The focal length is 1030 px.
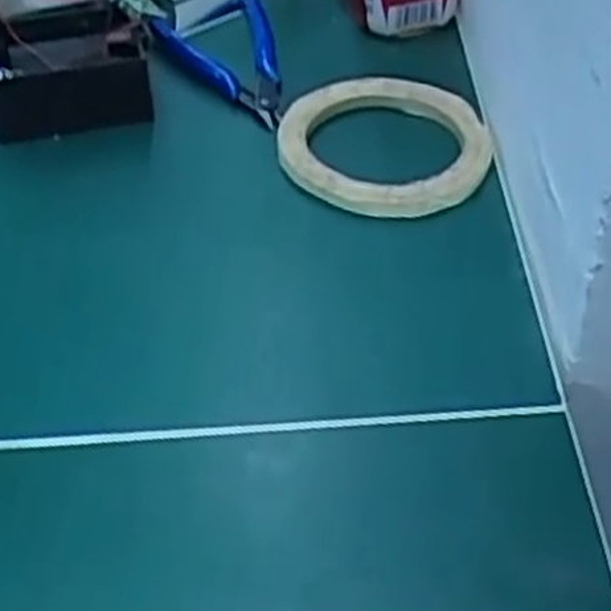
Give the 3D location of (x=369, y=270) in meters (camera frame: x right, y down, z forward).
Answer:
(0.032, -0.017, 0.503)

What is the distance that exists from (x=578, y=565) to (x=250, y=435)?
14.2cm

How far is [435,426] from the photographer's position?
17.16 inches

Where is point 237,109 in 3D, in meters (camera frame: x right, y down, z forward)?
(-0.039, -0.112, 0.587)

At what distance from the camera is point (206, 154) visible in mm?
565

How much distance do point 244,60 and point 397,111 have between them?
0.104 metres

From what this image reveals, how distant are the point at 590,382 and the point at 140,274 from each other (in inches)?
8.79

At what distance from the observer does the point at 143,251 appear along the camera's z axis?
1.702 feet

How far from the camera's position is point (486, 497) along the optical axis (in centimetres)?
41.4

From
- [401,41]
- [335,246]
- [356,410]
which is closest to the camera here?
[356,410]

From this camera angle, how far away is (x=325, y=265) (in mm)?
509

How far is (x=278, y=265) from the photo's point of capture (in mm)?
510

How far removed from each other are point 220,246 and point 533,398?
6.93 inches

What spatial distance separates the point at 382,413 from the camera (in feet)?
1.431

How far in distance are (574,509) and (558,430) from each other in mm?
39

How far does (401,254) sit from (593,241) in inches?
5.03

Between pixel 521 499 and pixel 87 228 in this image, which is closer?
pixel 521 499

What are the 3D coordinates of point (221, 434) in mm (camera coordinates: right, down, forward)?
(-35, 54, 434)

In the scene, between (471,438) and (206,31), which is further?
(206,31)

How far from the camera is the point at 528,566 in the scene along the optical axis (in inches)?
15.40

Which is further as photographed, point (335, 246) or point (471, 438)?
point (335, 246)

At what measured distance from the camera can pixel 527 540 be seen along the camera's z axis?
40.0 cm

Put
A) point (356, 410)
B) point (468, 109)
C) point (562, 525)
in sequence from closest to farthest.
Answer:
point (562, 525)
point (356, 410)
point (468, 109)
